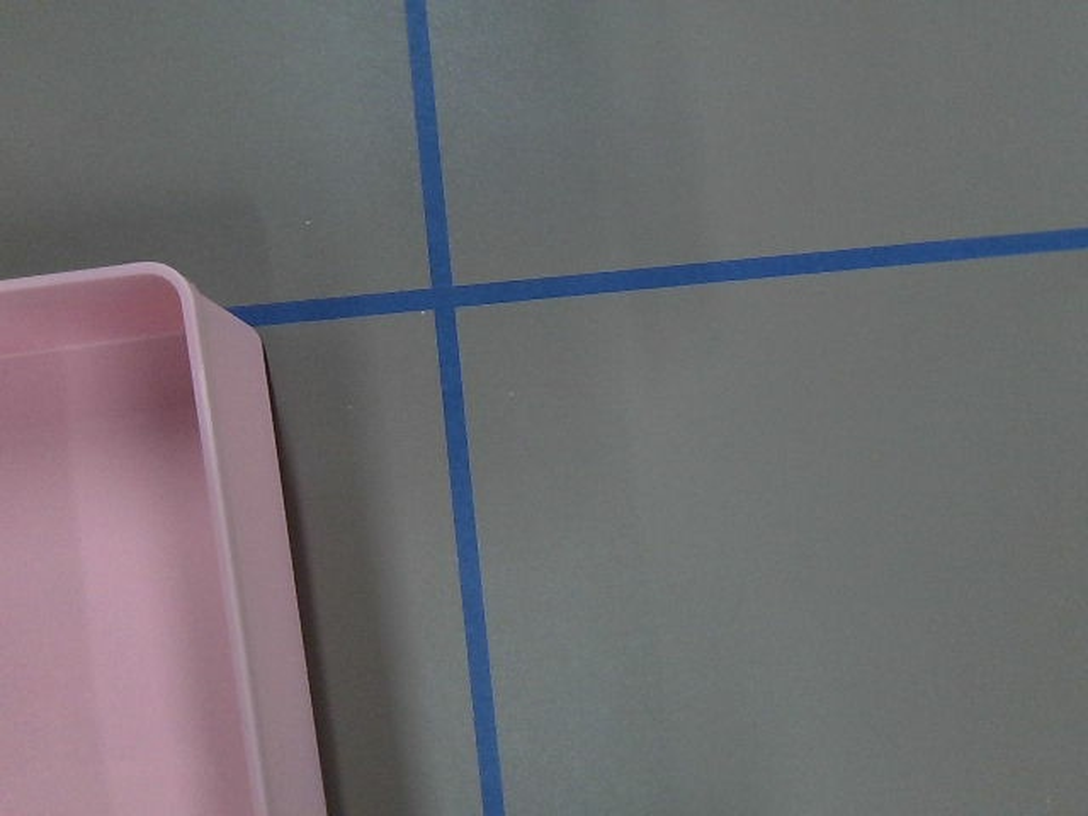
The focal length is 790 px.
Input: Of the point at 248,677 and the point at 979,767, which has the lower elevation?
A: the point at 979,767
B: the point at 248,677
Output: A
